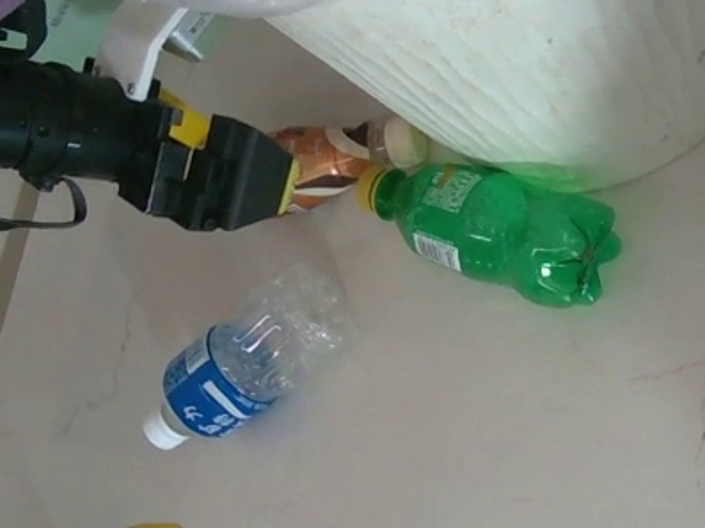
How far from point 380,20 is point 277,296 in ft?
0.795

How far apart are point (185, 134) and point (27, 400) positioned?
387 mm

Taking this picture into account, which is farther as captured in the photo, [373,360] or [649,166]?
[373,360]

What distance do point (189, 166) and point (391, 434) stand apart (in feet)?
0.636

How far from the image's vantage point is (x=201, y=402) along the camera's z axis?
1.454 ft

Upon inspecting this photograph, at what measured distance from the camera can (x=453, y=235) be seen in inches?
14.35

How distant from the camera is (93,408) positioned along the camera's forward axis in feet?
1.974

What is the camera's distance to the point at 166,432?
47.4 centimetres

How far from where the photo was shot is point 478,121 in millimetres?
314

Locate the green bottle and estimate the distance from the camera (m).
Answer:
[508,232], 0.347 m

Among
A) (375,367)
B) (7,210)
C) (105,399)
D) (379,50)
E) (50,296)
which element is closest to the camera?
(379,50)

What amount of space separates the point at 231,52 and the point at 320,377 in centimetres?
31.7

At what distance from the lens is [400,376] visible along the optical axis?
1.402 feet

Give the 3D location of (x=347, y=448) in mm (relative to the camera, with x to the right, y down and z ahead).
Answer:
(-3, 116, 435)

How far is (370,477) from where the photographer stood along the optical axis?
41.8 centimetres

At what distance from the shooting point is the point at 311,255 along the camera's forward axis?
502mm

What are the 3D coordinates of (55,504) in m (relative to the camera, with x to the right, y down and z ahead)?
(-0.245, 0.200, 0.594)

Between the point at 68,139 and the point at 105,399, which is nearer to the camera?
the point at 68,139
